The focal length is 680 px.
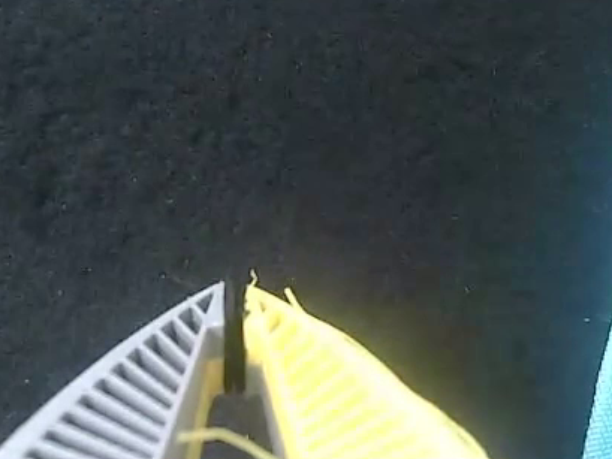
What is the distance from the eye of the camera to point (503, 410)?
187 millimetres

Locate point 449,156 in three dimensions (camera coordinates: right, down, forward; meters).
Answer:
(0.049, -0.025, 0.230)

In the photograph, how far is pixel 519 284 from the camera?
0.20m

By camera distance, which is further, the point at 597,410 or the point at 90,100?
the point at 90,100

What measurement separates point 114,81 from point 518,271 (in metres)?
0.16

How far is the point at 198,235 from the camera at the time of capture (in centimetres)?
21.9

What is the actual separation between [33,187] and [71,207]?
0.02 meters

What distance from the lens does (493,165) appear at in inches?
8.97

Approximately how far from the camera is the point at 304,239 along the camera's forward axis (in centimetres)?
21.6

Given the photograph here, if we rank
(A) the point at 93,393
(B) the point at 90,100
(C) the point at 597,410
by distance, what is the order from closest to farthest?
(A) the point at 93,393 → (C) the point at 597,410 → (B) the point at 90,100

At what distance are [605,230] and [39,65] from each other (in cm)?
20.9

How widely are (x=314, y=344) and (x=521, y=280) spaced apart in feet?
0.36

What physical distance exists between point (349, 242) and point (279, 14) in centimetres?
10.6

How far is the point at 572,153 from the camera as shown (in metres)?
0.23

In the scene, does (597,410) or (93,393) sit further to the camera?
(597,410)

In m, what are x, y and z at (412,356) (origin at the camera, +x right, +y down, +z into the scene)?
(0.030, 0.036, 0.195)

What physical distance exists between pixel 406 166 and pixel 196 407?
140mm

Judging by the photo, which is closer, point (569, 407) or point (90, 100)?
point (569, 407)

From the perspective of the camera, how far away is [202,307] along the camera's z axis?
0.13 meters

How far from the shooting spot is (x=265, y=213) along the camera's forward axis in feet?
0.73

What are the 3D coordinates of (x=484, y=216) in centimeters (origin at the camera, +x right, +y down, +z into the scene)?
(5.7, -0.4, 21.8)

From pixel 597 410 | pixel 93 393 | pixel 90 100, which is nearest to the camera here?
pixel 93 393

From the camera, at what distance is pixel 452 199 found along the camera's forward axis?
22.1 centimetres
